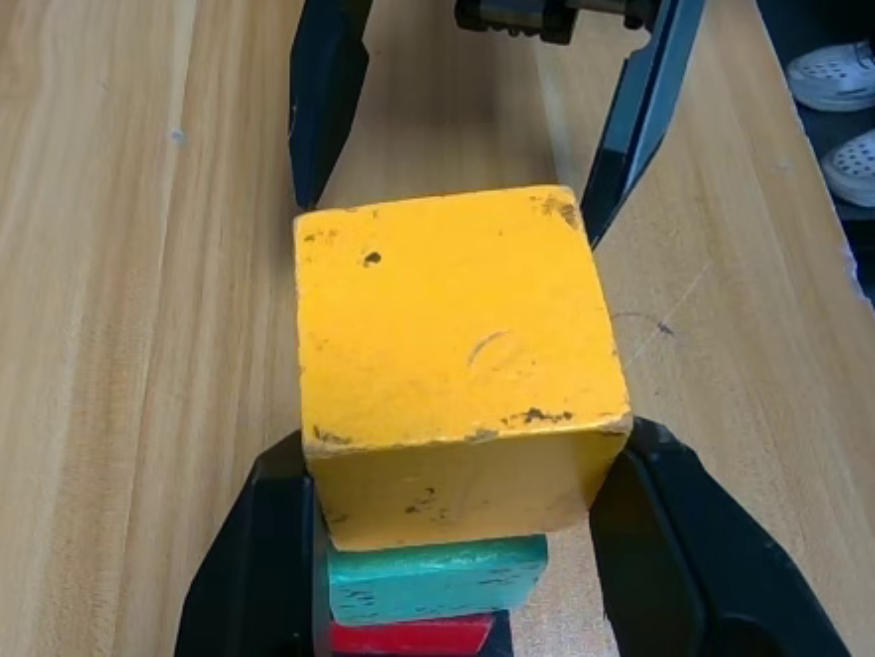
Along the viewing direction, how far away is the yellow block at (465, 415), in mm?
99
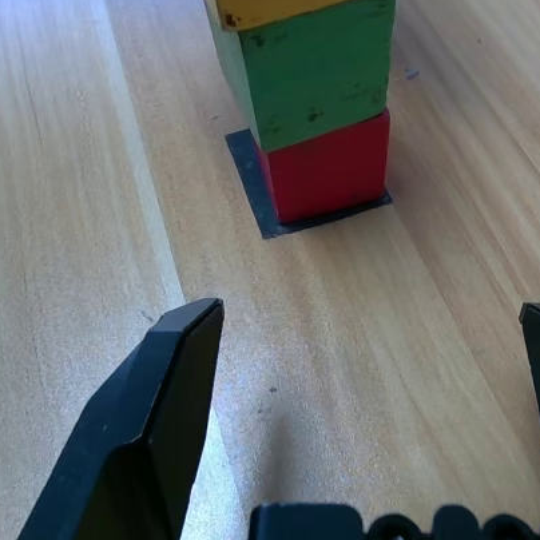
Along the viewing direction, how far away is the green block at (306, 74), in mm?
140
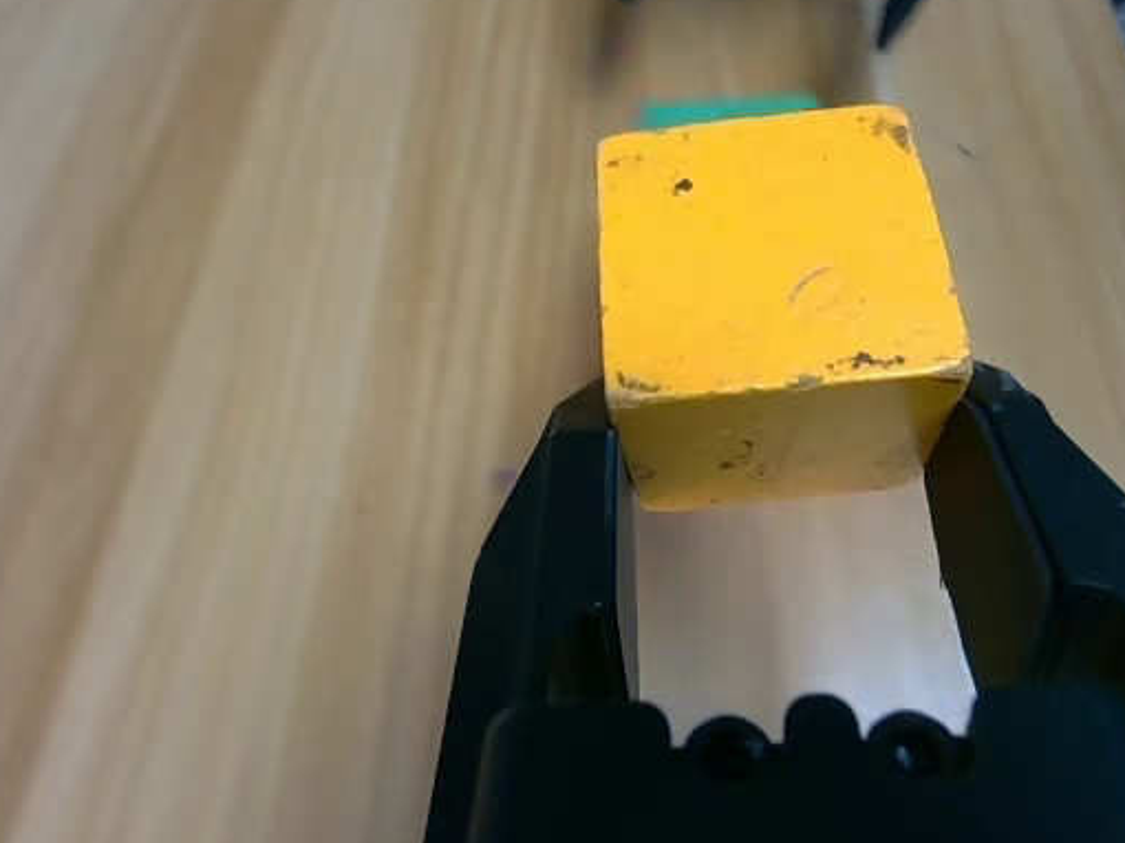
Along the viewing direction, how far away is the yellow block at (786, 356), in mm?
101
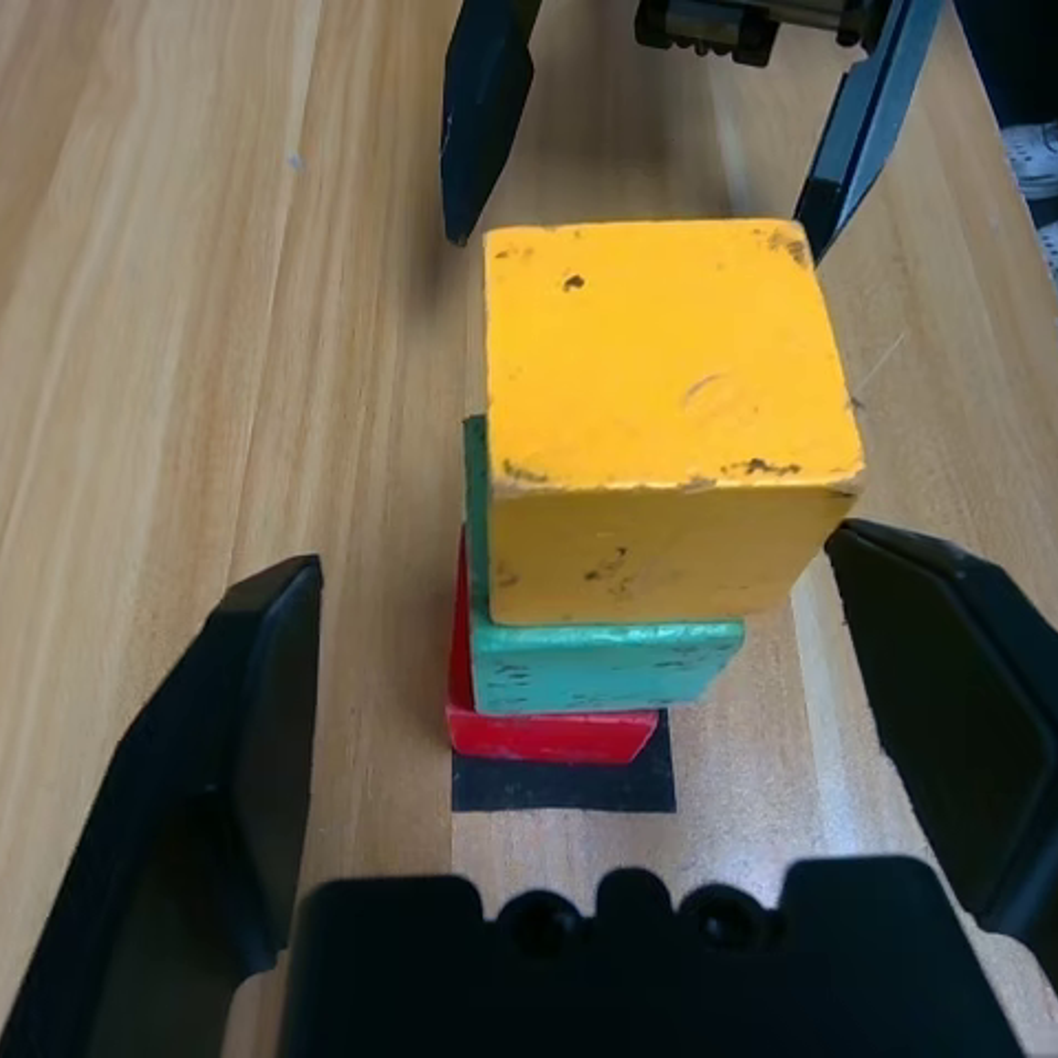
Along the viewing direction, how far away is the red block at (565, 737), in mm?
172
